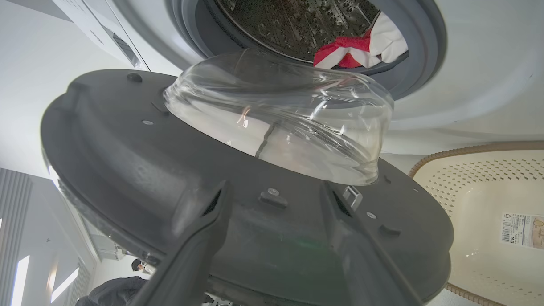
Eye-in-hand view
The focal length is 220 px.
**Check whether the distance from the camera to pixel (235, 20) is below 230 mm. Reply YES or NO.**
NO.

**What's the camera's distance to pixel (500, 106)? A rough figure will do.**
About 237 mm.

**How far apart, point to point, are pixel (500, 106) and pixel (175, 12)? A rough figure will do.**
About 383 mm.

